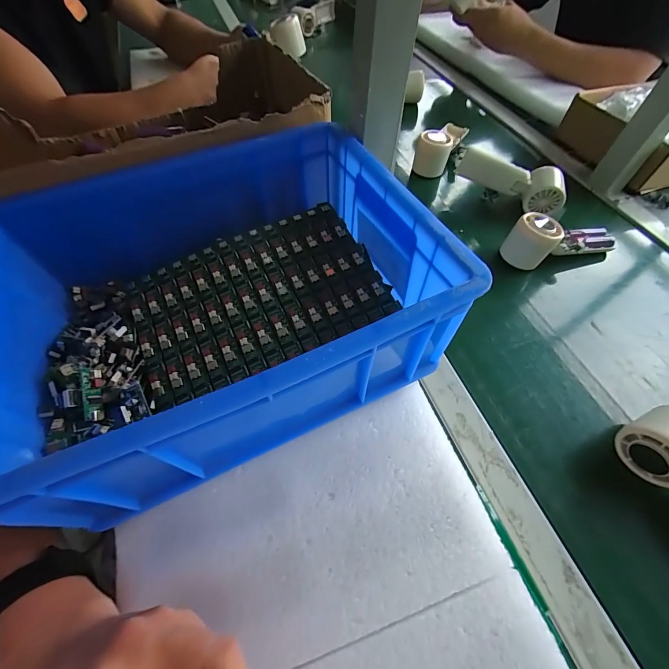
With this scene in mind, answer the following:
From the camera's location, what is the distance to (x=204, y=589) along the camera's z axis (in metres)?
0.227

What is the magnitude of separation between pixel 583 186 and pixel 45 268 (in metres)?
0.772

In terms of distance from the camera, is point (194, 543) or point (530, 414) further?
point (530, 414)

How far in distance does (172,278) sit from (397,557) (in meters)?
0.305

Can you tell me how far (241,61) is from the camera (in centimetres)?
46.4

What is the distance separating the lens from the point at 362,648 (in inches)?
8.26

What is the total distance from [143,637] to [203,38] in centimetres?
106.0

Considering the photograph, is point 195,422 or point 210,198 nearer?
point 195,422

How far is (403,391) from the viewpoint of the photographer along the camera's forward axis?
0.307 metres

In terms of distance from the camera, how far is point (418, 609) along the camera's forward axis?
0.220 metres

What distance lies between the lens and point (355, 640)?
0.212 metres

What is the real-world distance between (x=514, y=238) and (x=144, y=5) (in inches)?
38.21

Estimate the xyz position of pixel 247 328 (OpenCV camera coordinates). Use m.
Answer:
(-0.075, -0.005, 0.283)

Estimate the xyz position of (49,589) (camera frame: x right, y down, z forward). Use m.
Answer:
(-0.190, 0.171, 0.217)

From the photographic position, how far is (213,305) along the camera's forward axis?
294mm

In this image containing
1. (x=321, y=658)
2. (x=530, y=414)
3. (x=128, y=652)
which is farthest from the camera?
(x=530, y=414)

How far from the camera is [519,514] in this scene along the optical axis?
0.281m

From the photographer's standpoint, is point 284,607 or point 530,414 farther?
point 530,414

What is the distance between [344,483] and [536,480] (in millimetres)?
183

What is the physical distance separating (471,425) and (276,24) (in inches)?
30.22

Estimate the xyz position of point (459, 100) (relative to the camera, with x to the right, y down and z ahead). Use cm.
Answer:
(36.7, -68.4, 95.3)

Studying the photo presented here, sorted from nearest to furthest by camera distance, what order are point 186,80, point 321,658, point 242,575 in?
point 321,658 → point 242,575 → point 186,80

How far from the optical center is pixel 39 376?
0.854 ft
